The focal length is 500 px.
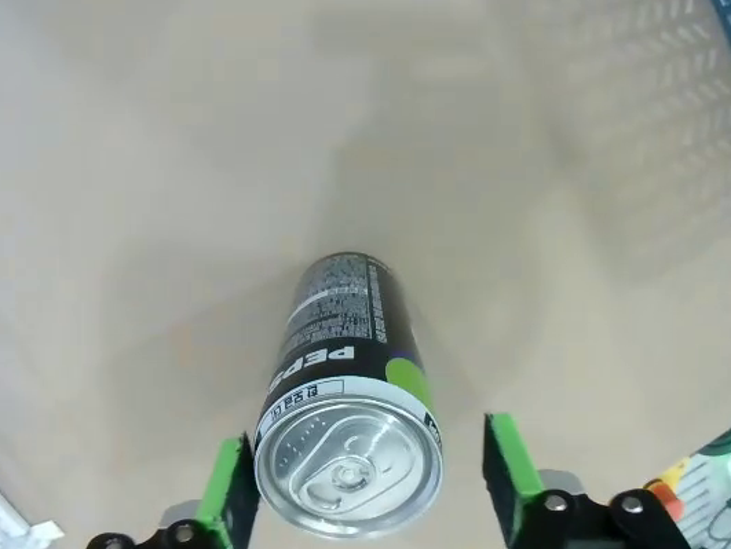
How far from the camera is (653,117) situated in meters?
0.233

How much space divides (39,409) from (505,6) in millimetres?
370

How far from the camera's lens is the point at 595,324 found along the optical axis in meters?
0.270

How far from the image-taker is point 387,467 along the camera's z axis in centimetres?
10.4

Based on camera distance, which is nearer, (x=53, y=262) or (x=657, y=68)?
(x=657, y=68)

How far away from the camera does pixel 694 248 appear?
0.844 feet

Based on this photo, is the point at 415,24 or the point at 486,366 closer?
the point at 415,24

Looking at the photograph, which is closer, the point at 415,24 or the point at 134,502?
the point at 415,24

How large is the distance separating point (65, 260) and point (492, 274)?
23.7cm

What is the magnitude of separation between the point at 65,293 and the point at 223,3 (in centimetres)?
18.3

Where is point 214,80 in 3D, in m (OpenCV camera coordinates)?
(-0.073, -0.095, 0.223)

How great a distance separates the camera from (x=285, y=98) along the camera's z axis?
227 mm

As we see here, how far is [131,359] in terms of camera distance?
26.8 cm

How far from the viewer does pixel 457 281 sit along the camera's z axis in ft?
0.851

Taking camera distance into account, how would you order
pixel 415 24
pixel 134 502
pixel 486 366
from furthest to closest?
1. pixel 134 502
2. pixel 486 366
3. pixel 415 24

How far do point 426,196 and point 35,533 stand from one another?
1.326ft

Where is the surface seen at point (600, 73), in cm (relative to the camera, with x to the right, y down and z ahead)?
(12.3, -10.5, 22.6)

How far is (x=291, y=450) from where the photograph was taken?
10.2 cm

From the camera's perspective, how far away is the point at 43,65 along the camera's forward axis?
0.698 feet

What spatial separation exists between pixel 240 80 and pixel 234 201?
0.198 ft

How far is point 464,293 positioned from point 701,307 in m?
0.163

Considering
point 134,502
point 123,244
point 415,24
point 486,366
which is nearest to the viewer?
point 415,24

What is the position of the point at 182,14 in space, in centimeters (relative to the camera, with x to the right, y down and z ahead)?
(-8.8, -12.8, 21.1)
